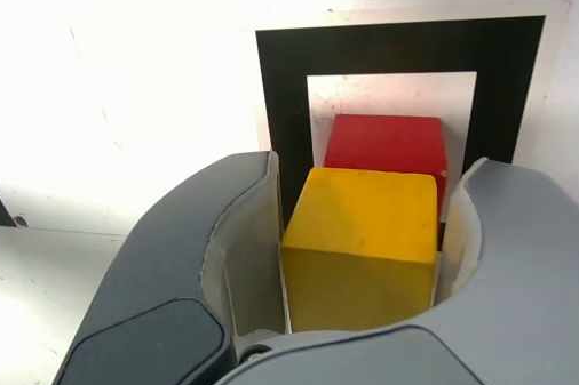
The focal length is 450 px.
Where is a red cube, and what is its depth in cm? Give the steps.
Position in the image: (365, 142)
Edge pixels: (328, 142), (447, 168)
Apparent span = √((447 - 328)² + (168 - 142)²) = 122 px
Real span ≈ 4.2 cm
Depth = focal length × real span / apparent span = 450 × 4.2 / 122 = 15.5 cm
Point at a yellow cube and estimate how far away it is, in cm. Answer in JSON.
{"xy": [358, 247], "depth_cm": 11.5}
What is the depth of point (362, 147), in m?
0.157
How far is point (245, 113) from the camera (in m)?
0.189
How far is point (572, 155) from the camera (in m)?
0.168
